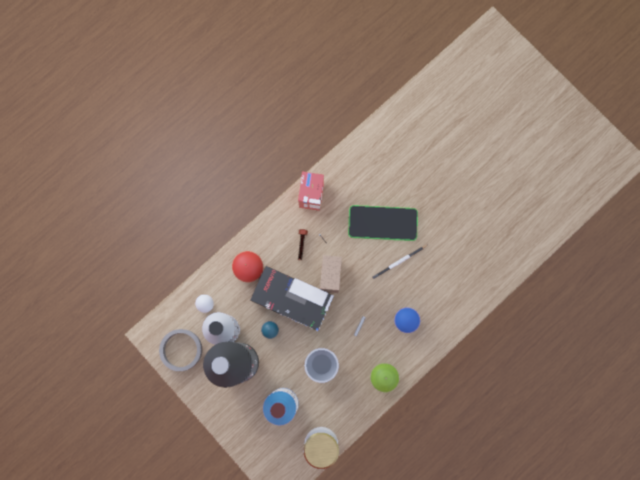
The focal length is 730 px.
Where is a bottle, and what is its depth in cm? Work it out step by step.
Pixel: (230, 364)
Edges: (231, 342), (231, 386)
Size in pixels = 386 − 342 = 44 px
True size ≈ 8.3 cm
Distance = focal length × true size / size in pixels = 730 × 8.3 / 44 = 137.7 cm
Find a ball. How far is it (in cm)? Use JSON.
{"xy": [407, 320], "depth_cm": 158.5}
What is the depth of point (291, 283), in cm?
159.4
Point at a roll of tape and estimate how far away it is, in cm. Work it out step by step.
Pixel: (164, 343)
Edges: (159, 350), (201, 350)
Size in pixels = 201 − 159 = 42 px
True size ≈ 9.5 cm
Distance = focal length × true size / size in pixels = 730 × 9.5 / 42 = 165.1 cm
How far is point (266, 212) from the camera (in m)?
1.68
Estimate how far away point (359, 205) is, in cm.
167.5
